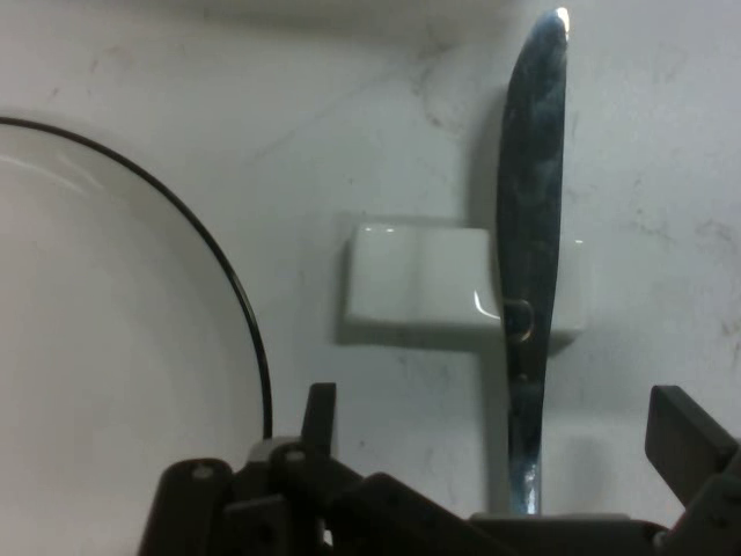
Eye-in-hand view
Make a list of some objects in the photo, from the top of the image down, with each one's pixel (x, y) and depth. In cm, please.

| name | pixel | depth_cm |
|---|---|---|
| silver table knife | [530, 158] | 19.6 |
| white plate | [131, 346] | 20.8 |

